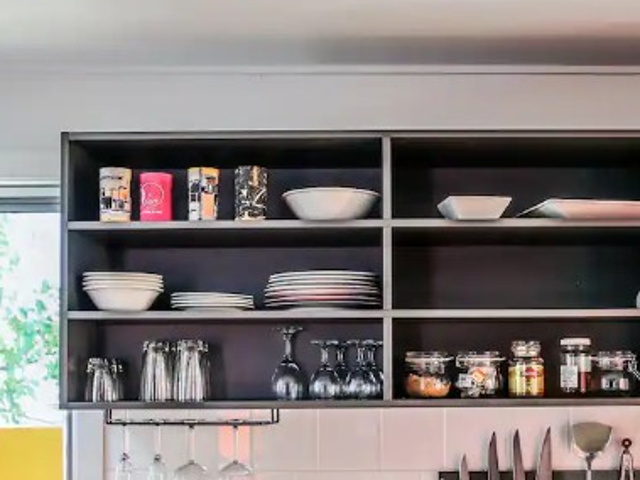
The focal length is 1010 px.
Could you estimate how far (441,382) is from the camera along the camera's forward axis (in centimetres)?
221

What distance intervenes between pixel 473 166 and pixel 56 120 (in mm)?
1035

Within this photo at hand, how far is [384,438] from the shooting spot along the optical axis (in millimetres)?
2435

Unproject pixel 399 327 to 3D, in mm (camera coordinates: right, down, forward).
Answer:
(189, 206, 2372)

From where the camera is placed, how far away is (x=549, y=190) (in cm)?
248

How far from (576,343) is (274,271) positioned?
0.77 meters

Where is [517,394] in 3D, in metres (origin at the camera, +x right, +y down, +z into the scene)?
(0.44, 0.35, 2.22)

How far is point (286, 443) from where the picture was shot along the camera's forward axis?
2458 millimetres

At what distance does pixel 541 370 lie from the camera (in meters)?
2.23

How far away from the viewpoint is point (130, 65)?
259cm

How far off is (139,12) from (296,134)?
1.33 feet

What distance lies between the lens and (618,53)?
93.8 inches

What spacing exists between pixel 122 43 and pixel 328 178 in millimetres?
565

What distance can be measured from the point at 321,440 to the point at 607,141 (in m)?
0.98

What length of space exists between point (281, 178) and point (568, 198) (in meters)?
0.71

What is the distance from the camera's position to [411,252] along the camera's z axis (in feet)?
8.17

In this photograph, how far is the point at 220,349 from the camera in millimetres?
2510

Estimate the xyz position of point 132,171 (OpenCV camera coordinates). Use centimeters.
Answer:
(-43, -15, 245)
